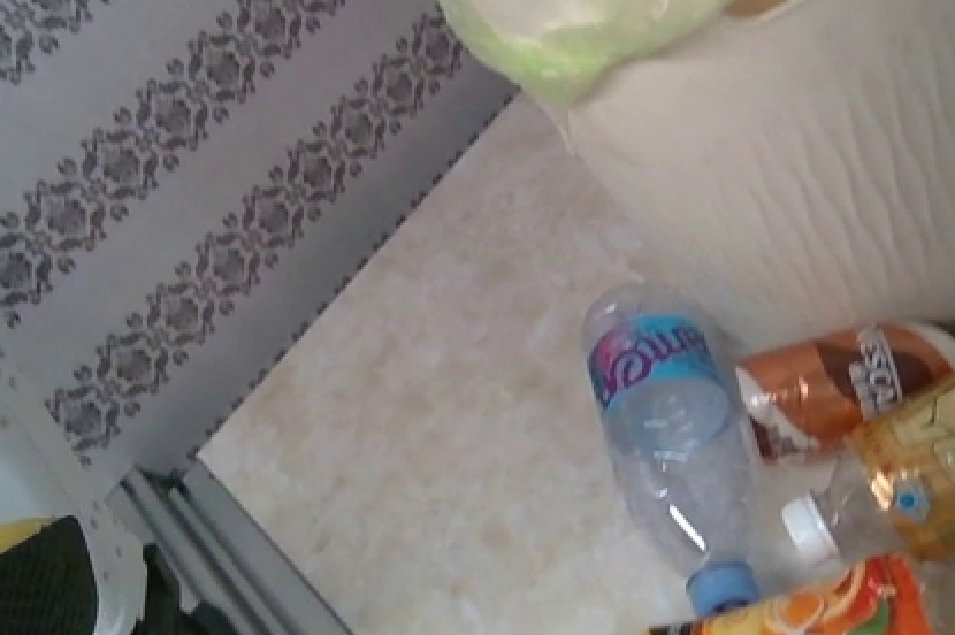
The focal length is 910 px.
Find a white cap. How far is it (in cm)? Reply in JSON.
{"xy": [801, 521], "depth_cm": 41.3}
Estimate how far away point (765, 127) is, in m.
0.379
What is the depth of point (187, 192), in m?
0.792
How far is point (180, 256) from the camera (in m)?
0.800
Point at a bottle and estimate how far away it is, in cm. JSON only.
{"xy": [675, 424], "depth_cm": 46.8}
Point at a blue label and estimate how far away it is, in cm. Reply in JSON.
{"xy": [654, 348], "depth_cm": 49.6}
